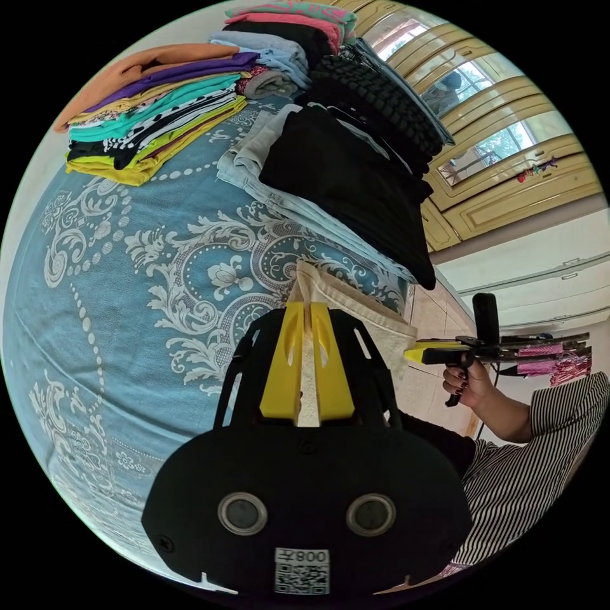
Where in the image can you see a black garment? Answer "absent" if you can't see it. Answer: <356, 184>
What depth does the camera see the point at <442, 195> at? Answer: It's about 100.2 centimetres away.
